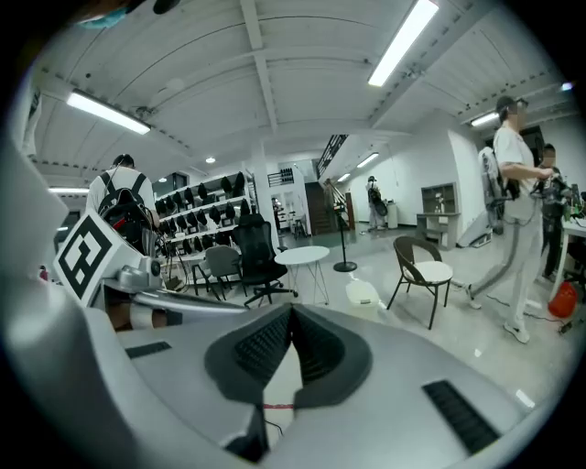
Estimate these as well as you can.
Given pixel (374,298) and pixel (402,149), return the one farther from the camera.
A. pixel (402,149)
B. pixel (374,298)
A.
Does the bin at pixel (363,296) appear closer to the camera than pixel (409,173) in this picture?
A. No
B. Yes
B.
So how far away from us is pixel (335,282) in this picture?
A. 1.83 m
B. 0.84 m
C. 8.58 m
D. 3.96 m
A.
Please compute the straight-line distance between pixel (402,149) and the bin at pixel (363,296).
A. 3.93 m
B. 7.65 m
A.
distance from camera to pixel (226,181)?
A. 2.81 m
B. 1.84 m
B.
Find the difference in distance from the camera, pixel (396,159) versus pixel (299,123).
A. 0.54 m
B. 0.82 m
B.
